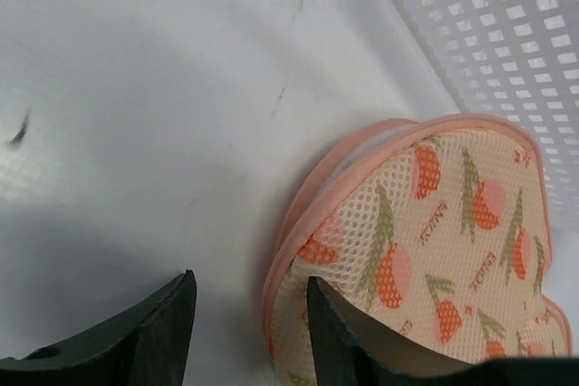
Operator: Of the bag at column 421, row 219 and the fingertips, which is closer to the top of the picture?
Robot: The bag at column 421, row 219
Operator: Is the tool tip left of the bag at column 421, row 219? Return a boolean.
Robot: True
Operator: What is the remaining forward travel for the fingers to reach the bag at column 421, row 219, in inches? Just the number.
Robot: 1.1
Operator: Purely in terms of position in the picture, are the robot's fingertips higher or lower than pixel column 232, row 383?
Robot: Higher
